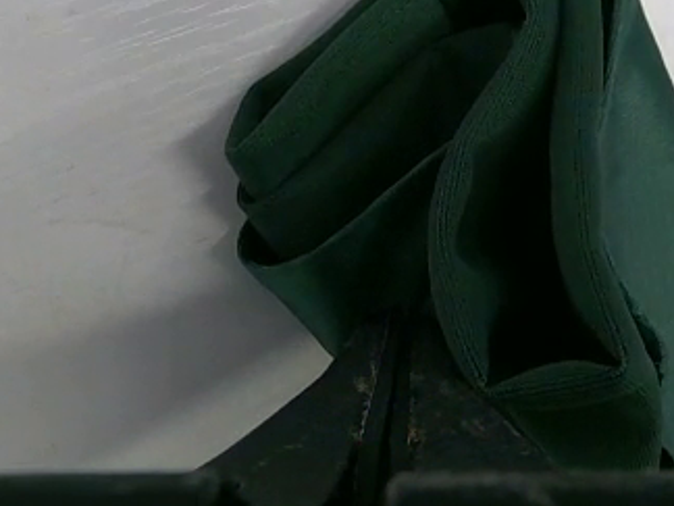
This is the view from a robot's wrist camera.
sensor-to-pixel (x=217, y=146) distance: 13.7 centimeters.
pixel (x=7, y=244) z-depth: 12.7 centimeters.
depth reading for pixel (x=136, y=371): 14.5 centimeters.
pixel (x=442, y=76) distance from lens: 13.2 centimeters.
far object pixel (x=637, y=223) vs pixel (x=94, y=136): Pixel (x=637, y=223).
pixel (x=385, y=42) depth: 12.8 centimeters.
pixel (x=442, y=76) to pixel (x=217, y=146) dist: 3.9 centimeters.
